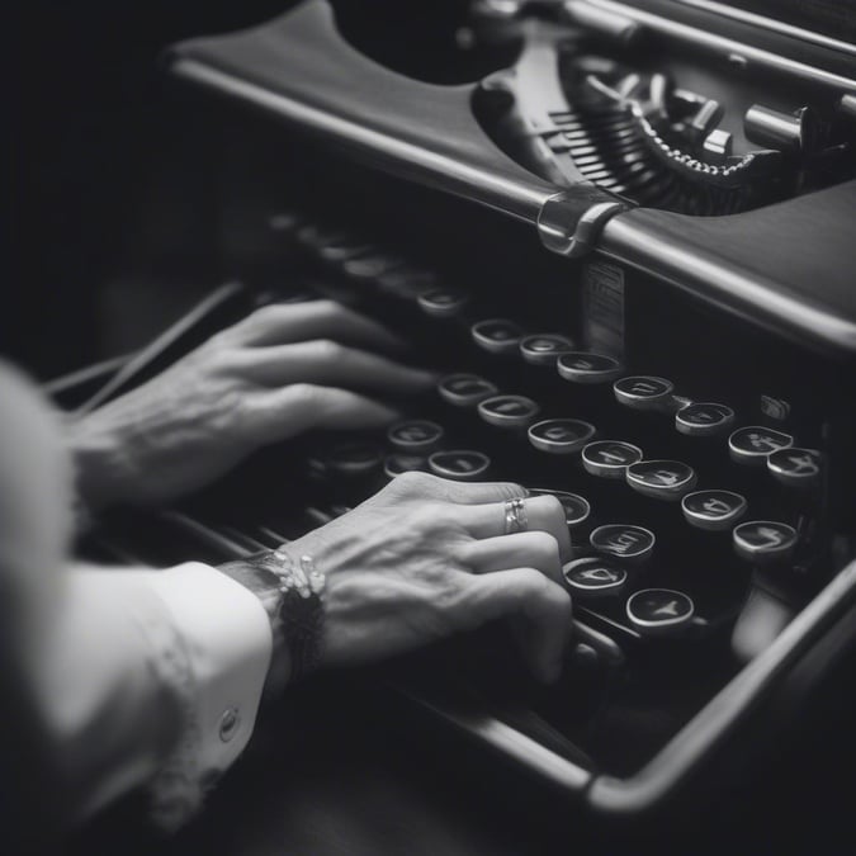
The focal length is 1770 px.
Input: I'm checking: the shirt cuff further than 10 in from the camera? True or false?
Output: True
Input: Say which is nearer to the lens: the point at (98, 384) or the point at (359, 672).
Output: point at (359, 672)
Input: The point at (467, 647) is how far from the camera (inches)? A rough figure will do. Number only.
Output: 28
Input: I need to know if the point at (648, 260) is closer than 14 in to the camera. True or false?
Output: False
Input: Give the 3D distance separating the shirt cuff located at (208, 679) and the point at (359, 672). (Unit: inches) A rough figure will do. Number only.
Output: 3
